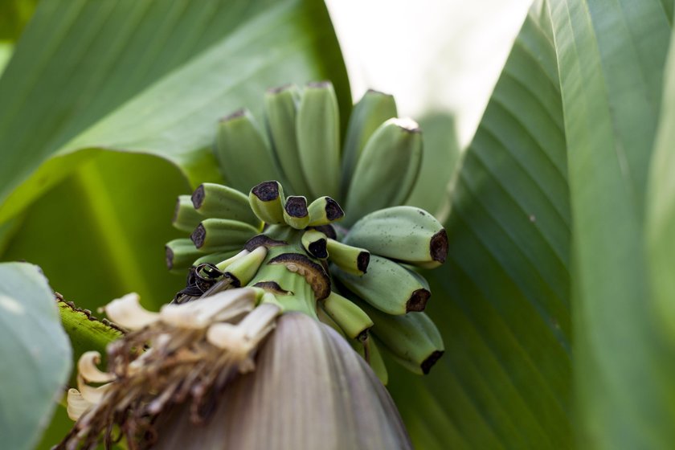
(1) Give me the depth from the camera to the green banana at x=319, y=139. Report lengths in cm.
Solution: About 84.3 cm.
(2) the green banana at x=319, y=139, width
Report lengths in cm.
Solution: About 3.4 cm.
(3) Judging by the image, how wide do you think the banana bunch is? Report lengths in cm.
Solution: About 22.6 cm.
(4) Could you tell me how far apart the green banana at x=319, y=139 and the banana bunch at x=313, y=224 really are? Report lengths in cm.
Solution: About 12.8 cm.
